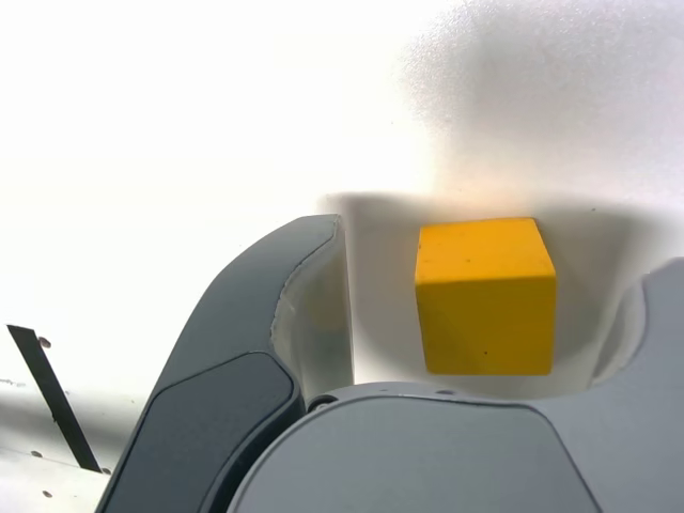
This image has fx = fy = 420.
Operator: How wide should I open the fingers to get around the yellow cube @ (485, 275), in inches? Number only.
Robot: 1.5
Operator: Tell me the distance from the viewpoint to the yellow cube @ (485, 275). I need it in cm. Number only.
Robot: 12.2
